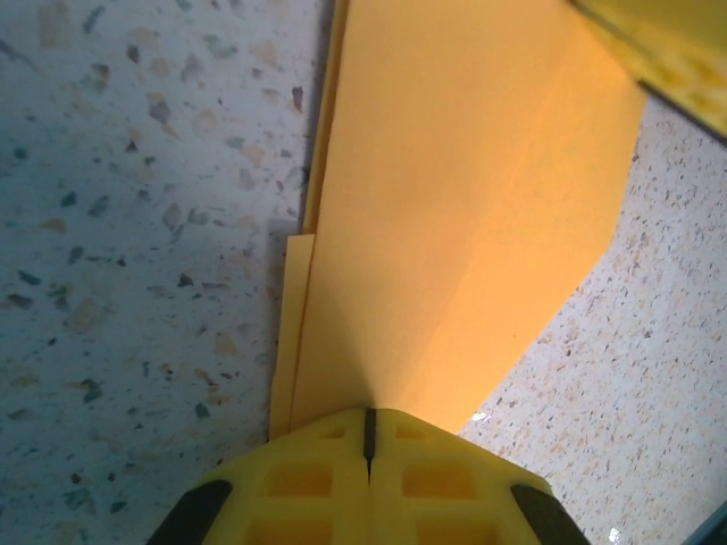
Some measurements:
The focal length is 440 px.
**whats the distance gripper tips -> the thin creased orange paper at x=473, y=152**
6.1 centimeters

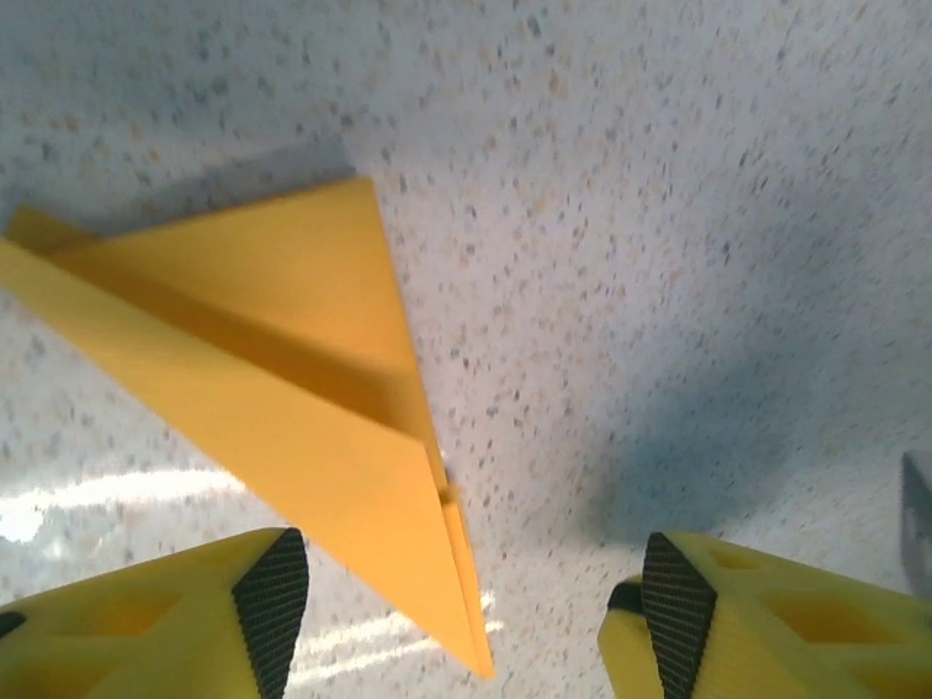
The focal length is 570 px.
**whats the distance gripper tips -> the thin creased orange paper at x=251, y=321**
8.5 centimeters

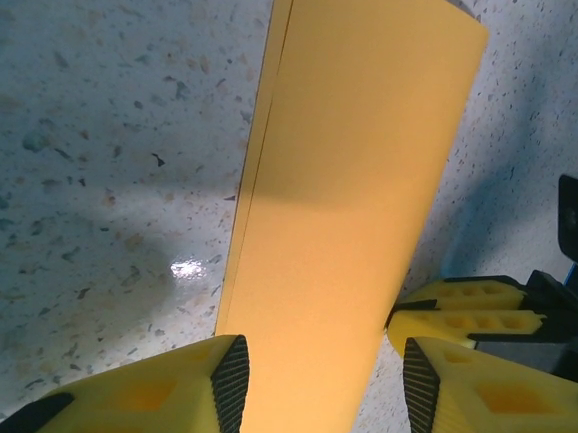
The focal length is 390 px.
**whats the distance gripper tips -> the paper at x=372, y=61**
8.3 centimeters

